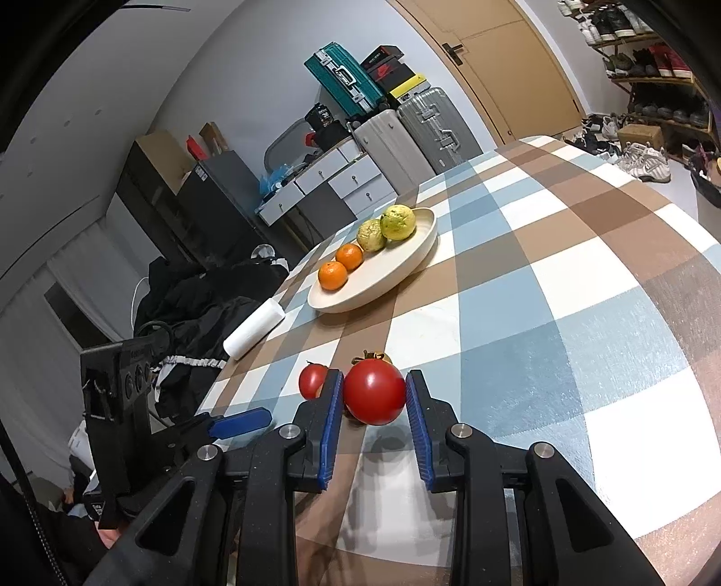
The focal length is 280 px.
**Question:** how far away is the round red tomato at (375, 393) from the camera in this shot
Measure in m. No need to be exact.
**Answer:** roughly 0.11 meters

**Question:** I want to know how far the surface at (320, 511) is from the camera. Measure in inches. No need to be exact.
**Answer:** roughly 6 inches

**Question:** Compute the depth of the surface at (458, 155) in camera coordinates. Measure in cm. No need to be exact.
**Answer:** roughly 180 centimeters

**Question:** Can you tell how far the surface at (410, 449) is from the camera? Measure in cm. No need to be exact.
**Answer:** roughly 15 centimeters

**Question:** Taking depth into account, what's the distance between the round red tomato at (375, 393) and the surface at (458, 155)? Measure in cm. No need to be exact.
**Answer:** roughly 218 centimeters

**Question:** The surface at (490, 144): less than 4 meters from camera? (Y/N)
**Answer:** Y

